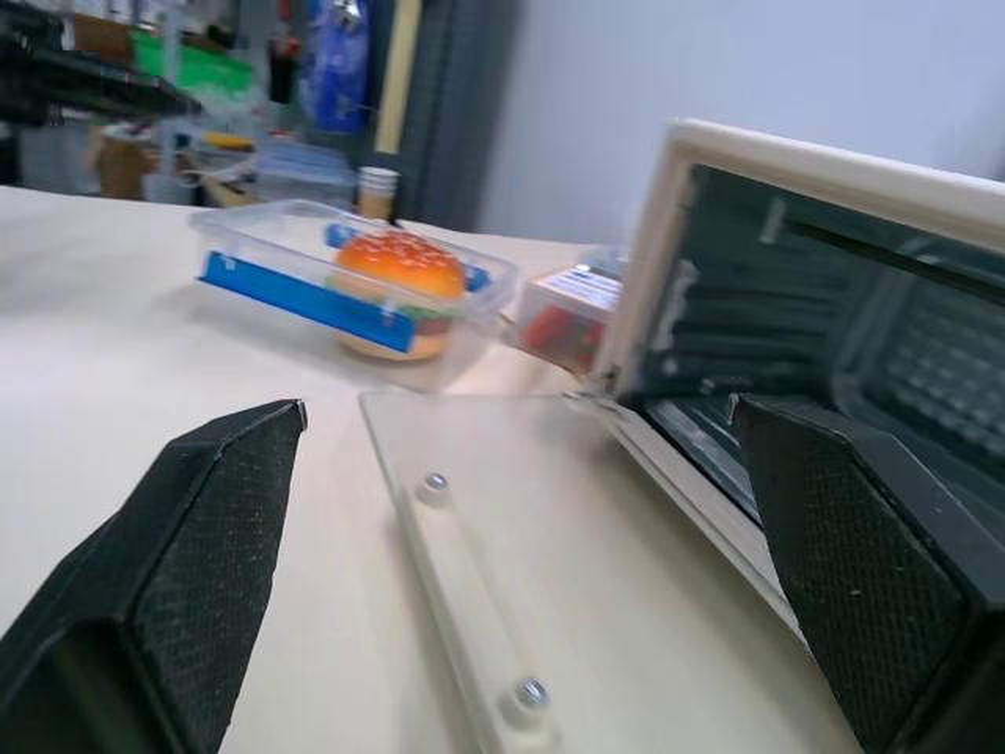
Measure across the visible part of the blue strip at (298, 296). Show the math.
Actual size ~ 13.9 cm
Opposite edges: (206, 263), (411, 336)
Apparent size = sqrt((411 - 206)**2 + (336 - 263)**2) = 218 px
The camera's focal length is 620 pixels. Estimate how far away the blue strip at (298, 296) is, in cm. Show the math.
Depth = focal length * actual size / apparent size = 620 * 13.9 / 218 = 39.5 cm
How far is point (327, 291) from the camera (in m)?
0.378
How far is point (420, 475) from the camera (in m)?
0.309
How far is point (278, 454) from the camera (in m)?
0.091
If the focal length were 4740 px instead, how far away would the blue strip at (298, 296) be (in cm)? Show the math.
Depth = focal length * actual size / apparent size = 4740 * 13.9 / 218 = 302.2 cm
